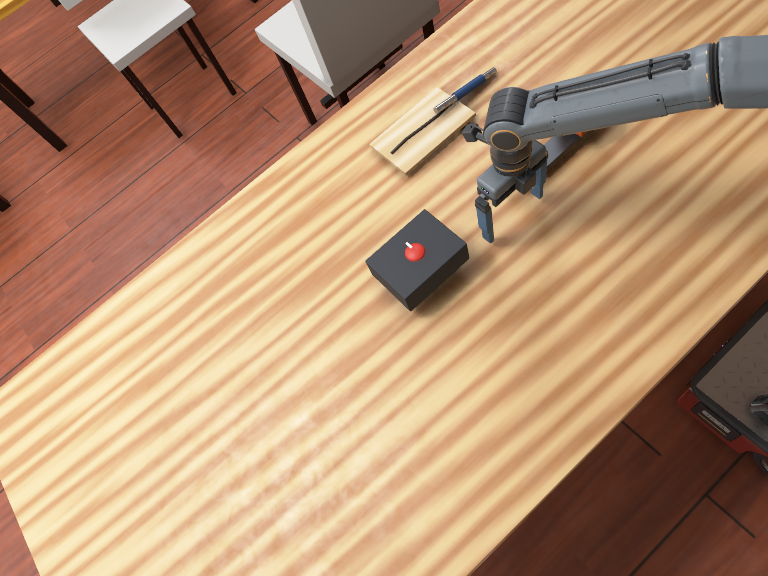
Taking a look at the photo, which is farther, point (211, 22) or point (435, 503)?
point (211, 22)

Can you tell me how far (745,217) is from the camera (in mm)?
1054

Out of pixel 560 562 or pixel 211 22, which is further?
pixel 211 22

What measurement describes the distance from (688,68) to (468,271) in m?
0.535

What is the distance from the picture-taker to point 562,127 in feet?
2.687

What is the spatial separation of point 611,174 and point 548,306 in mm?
325

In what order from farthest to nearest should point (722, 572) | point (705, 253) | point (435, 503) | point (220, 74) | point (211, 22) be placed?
point (211, 22) → point (220, 74) → point (722, 572) → point (705, 253) → point (435, 503)

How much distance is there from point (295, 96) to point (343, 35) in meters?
0.888

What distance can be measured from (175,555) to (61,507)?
0.277 m

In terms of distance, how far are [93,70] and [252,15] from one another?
0.898 metres

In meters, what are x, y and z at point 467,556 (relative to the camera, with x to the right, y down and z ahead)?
(0.135, 0.435, 0.909)

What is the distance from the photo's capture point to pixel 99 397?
3.910 feet

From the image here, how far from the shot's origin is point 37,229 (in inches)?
99.53

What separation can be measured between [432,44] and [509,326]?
2.606 ft

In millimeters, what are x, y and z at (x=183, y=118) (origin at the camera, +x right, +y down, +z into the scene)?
(-943, -797, 2636)

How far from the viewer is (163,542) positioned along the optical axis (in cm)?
102.8

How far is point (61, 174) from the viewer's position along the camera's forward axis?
265.3 centimetres

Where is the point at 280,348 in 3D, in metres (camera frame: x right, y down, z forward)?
(-0.212, 0.124, 1.148)

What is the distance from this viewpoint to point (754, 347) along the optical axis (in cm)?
147.6

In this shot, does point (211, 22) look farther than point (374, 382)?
Yes

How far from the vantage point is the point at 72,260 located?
2400 mm

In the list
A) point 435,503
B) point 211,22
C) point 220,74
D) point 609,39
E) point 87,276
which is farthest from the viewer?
point 211,22

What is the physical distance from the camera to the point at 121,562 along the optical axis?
1.029 metres
